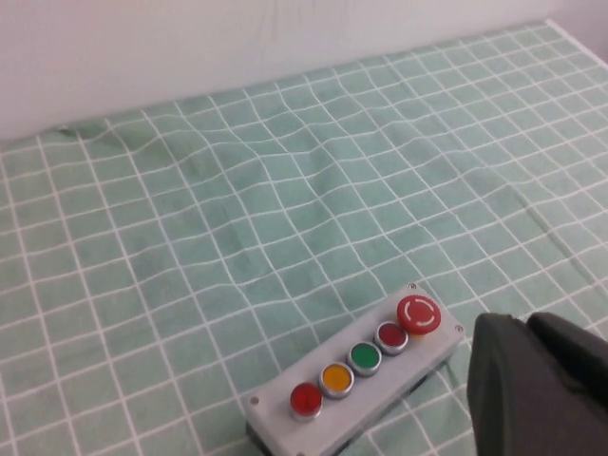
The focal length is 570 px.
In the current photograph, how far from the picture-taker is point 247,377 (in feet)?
1.80

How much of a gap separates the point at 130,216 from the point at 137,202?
0.02m

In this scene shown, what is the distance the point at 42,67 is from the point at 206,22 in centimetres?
20.2

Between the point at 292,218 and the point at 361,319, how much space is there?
7.57 inches

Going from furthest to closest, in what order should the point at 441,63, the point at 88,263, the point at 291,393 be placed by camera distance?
1. the point at 441,63
2. the point at 88,263
3. the point at 291,393

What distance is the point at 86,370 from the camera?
21.41 inches

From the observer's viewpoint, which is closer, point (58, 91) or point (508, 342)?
point (508, 342)

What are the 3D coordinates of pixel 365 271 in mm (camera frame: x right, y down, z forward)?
(75, 40, 636)

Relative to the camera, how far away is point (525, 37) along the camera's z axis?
0.97 m

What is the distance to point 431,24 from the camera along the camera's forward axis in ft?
2.98

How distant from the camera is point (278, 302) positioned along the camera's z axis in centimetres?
60.2

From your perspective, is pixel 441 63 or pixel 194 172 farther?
pixel 441 63

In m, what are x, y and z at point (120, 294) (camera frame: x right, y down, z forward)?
(-0.183, 0.062, 0.596)

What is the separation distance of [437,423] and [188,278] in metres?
0.29

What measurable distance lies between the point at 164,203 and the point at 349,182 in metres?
0.23

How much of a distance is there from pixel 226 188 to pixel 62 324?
241 millimetres

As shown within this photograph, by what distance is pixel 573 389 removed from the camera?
86 mm

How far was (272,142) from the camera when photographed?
0.76 m

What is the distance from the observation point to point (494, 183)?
0.74 metres

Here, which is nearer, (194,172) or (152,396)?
(152,396)

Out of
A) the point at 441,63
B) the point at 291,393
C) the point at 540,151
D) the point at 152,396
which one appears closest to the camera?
the point at 291,393

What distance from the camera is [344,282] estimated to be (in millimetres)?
624

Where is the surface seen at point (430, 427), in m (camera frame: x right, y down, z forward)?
(0.122, 0.177, 0.532)
